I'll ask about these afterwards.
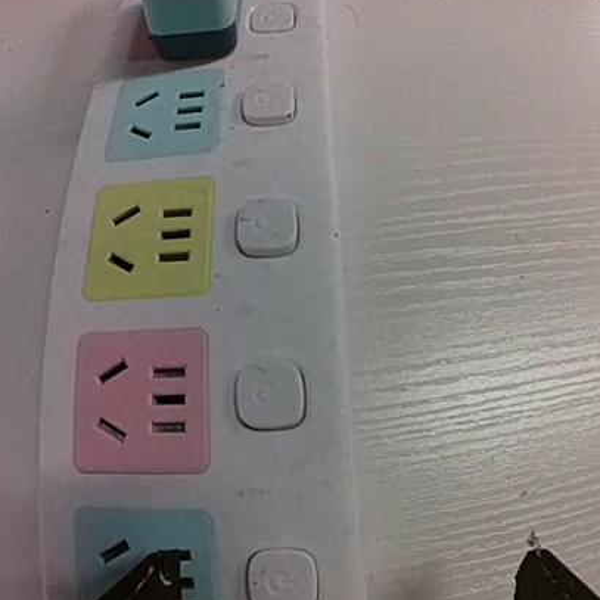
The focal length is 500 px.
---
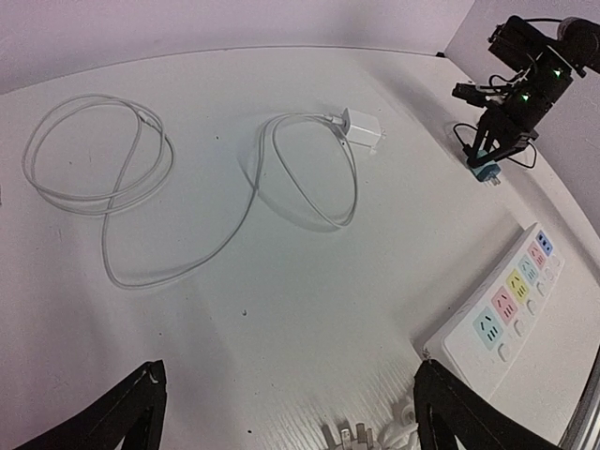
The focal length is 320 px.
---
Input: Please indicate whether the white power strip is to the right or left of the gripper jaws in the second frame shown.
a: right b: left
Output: a
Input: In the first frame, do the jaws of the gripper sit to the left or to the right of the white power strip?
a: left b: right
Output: b
